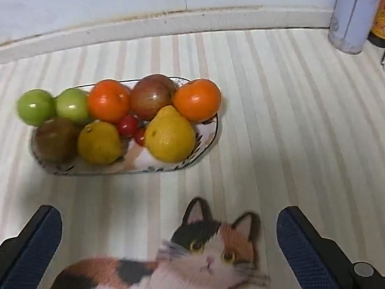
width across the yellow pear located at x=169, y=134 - 0.06 metres
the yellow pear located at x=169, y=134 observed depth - 0.34 metres
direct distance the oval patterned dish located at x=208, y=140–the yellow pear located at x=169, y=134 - 0.06 metres
